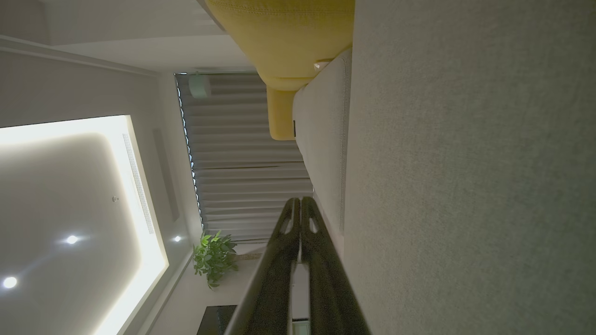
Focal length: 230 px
Find the distance between point (525, 38) and point (129, 206). Report lengths in meters.
Answer:
Between point (525, 38) and point (129, 206), the distance is 3.441 m.
Need depth of point (513, 130) from the camera. Report lengths in meters.
Answer:
Point (513, 130) sits 0.114 m from the camera.
closer one? point (209, 60) / point (525, 38)
Answer:
Checking point (209, 60) against point (525, 38), the one with less depth is point (525, 38).
What distance is point (433, 303) from the camera at, in meters?
Answer:
Point (433, 303) is at a depth of 0.178 m.
